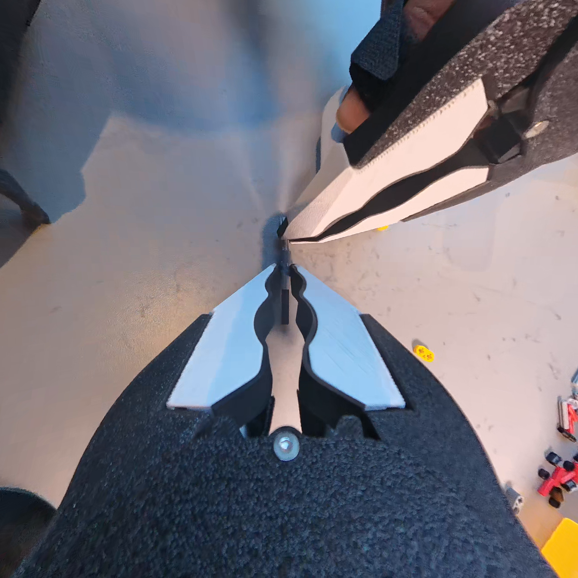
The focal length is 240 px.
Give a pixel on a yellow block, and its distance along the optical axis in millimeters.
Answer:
(563, 544), 194 millimeters

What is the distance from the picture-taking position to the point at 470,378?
0.187 m

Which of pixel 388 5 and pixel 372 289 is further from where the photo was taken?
pixel 372 289

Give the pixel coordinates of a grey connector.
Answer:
(513, 497)

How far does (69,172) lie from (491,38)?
18.4cm

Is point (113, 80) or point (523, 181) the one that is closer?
point (113, 80)

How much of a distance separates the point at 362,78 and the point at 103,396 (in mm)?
197

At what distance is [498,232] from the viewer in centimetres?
19.0

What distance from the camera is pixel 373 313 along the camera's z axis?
0.170 meters

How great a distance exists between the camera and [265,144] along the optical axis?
0.502 ft

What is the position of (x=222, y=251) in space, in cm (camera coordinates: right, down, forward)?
(-4.1, -2.3, 14.9)

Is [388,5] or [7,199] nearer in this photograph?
[388,5]

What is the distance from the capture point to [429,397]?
6.5 centimetres

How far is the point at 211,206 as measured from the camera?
0.484 feet

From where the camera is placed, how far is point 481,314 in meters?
0.188

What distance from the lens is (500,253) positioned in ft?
0.625

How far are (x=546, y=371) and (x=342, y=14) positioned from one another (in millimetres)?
311

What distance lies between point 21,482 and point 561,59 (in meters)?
0.277

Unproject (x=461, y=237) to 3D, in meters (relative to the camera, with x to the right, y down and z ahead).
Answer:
(0.130, -0.039, 0.183)
